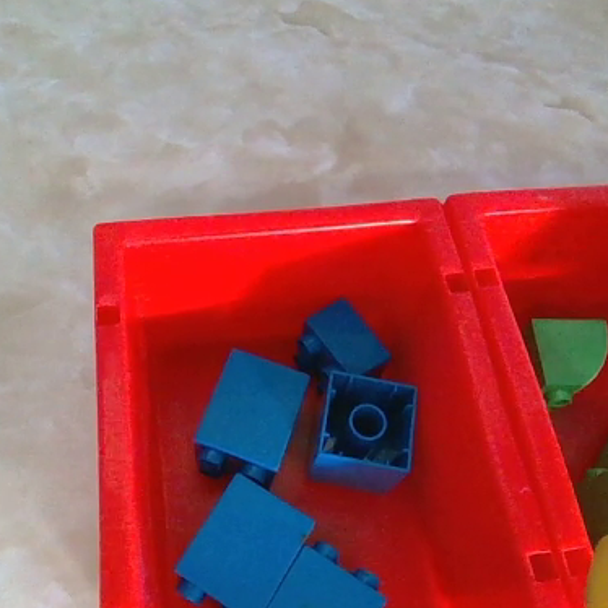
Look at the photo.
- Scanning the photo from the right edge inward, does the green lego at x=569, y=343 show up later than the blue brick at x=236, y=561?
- No.
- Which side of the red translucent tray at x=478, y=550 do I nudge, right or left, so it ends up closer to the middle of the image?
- Right.
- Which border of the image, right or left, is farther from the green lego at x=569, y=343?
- Left.
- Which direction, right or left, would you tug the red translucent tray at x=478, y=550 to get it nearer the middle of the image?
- Left.
